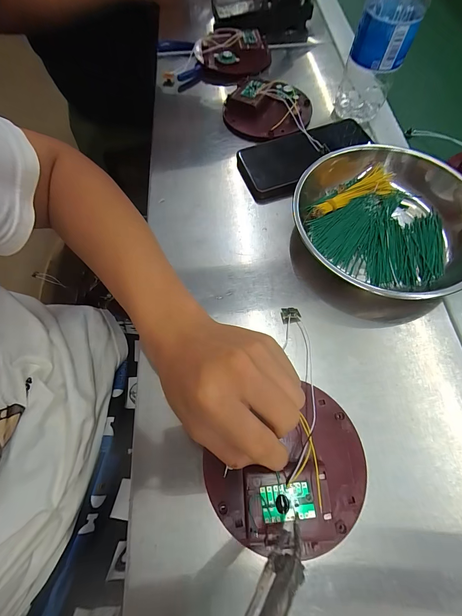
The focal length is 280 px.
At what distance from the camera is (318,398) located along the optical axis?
0.237 m

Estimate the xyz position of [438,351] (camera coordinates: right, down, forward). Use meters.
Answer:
(0.187, 0.039, 0.256)

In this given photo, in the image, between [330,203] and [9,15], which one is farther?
[9,15]

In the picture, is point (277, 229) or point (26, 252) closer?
point (277, 229)

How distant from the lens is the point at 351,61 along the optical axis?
345 millimetres

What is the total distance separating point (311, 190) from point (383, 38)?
0.171 m

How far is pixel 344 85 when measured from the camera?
0.374 meters

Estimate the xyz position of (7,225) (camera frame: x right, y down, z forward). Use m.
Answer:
(-0.184, -0.068, 0.233)

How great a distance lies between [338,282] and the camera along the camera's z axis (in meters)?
0.326

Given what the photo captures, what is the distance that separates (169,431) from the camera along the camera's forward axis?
22.42 inches

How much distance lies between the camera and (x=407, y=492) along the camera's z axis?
0.212m

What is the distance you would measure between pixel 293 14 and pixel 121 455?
2.412 feet

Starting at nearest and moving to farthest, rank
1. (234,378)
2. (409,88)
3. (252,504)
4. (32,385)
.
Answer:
(234,378), (252,504), (32,385), (409,88)

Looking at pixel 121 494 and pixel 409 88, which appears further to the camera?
pixel 409 88

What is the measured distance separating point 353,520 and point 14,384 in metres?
0.338

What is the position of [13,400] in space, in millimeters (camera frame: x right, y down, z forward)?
(-226, 96, 294)

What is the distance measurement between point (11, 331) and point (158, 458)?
1.027ft

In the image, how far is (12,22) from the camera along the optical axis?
2.218 feet

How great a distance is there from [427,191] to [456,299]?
0.110 metres

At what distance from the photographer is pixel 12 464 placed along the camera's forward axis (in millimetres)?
284

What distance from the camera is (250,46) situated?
0.437m

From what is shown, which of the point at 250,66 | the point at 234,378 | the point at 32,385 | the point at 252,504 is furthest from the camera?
the point at 250,66

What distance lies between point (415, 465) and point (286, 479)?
0.106 metres
